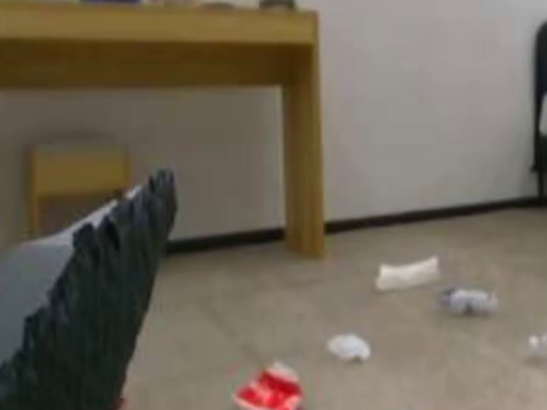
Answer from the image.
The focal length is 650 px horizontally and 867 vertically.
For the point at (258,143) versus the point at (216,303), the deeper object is the point at (258,143).
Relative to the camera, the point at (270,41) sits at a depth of 2.66 m.
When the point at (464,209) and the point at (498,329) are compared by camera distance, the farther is the point at (464,209).
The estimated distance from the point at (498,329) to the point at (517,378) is 0.33 m.
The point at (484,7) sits 3.45 m from the camera.
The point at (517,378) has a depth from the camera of 1.46 m.
